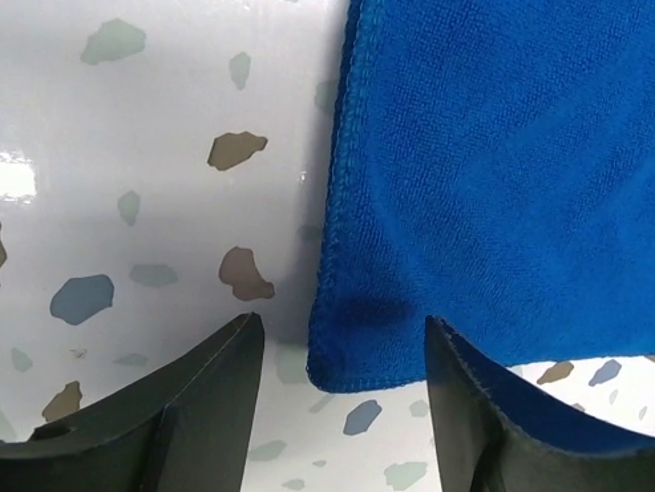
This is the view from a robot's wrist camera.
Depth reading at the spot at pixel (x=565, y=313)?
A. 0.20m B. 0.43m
A

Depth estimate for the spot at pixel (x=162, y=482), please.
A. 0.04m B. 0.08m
B

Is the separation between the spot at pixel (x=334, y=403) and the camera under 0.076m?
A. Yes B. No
B

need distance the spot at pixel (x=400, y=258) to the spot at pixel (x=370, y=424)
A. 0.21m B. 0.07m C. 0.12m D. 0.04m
B

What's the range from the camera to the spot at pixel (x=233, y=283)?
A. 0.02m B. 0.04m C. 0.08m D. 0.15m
D

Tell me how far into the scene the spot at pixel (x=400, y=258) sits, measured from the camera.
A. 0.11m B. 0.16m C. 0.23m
B

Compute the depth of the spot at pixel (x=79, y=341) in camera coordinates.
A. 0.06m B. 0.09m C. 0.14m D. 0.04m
C

